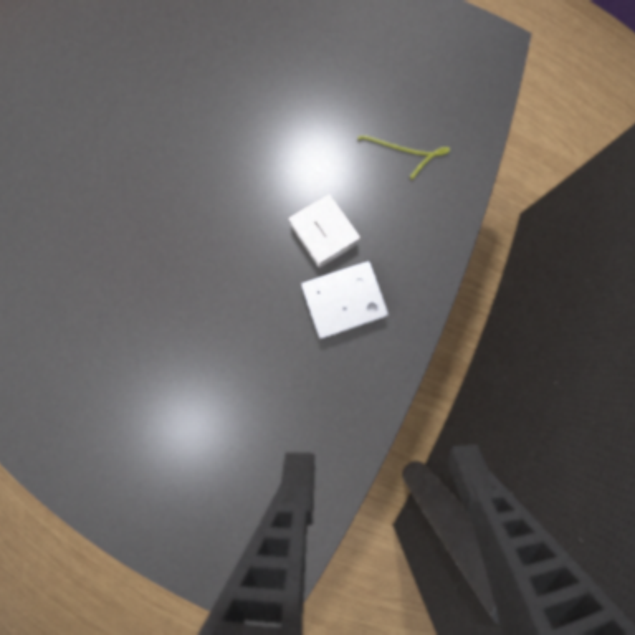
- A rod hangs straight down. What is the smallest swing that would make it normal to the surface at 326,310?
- Approx. 0 degrees.
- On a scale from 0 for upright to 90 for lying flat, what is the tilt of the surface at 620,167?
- Approx. 0 degrees.
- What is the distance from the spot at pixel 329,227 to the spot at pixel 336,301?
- Approx. 9 cm.
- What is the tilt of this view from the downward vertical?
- Approx. 6 degrees.
